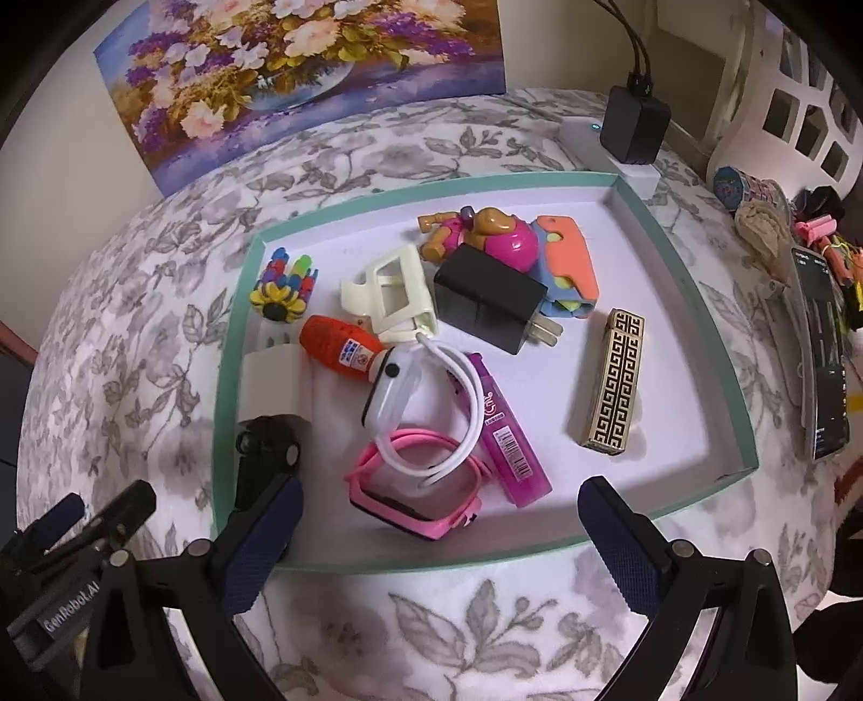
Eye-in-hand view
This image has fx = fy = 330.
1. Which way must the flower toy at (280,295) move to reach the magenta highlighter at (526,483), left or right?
Right.
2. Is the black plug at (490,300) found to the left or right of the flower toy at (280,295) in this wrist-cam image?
Right.
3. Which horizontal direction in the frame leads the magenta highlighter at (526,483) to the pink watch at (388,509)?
Left.
